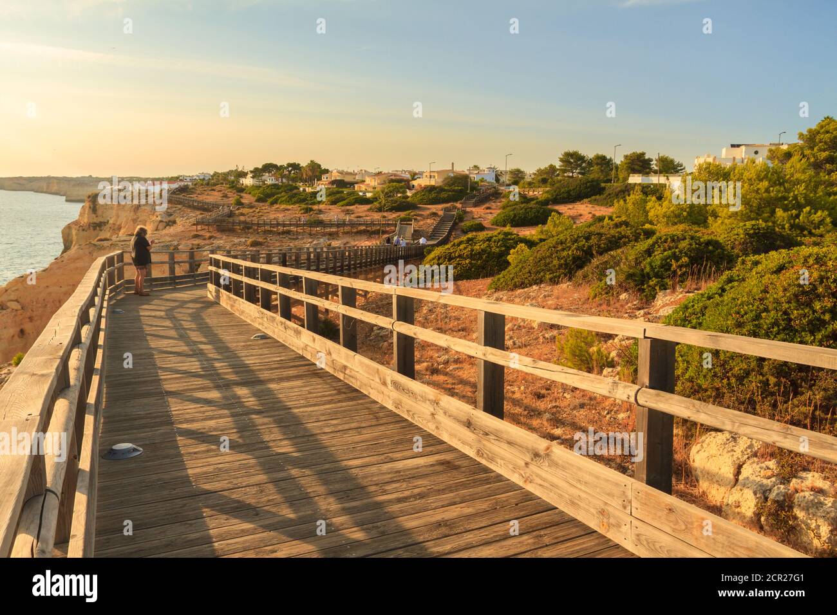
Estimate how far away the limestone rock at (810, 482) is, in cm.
465.2
